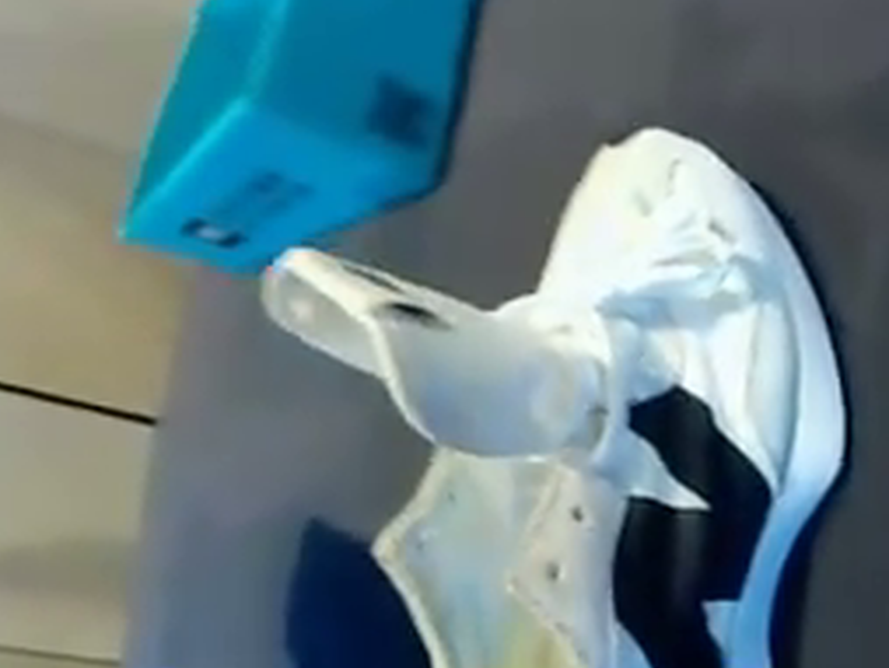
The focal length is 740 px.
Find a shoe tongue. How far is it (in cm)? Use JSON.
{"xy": [488, 386], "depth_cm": 17.3}
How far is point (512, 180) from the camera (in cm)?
40.8
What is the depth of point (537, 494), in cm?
19.9
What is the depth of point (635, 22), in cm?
35.0
